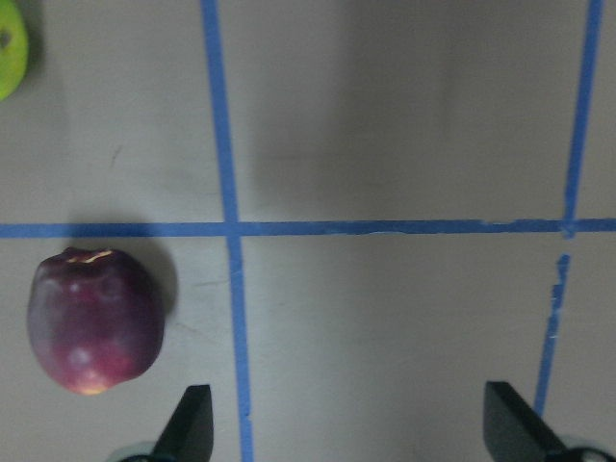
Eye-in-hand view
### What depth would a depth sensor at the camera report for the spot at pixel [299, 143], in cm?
Approximately 29.0 centimeters.

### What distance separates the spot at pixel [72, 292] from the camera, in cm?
Approximately 25.4 centimeters.

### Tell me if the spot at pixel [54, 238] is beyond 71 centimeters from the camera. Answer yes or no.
No.

